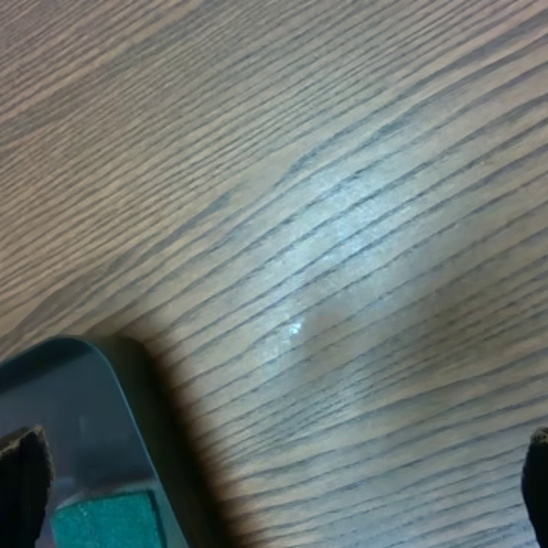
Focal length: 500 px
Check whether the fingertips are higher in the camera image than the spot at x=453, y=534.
yes
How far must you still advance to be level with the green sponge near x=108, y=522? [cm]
9.8 cm
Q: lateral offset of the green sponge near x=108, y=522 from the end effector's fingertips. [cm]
8.8 cm to the left
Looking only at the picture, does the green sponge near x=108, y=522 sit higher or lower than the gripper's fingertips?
lower
